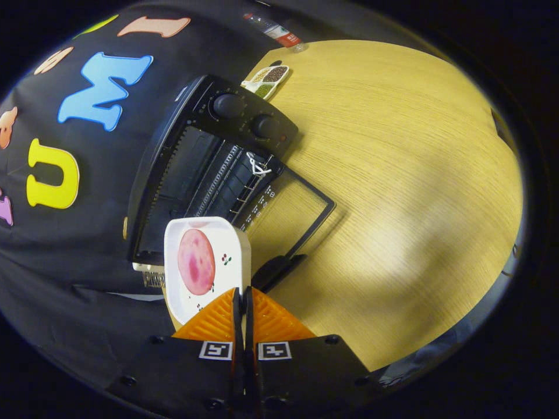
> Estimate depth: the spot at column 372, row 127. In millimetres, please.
Approx. 218mm.
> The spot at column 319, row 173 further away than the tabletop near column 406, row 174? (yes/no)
Yes.
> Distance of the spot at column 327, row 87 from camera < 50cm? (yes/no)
Yes.
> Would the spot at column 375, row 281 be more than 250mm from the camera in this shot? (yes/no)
No.
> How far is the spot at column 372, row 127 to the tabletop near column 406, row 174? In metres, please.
Approx. 0.09m.
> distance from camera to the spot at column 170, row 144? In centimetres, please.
Approx. 18cm.
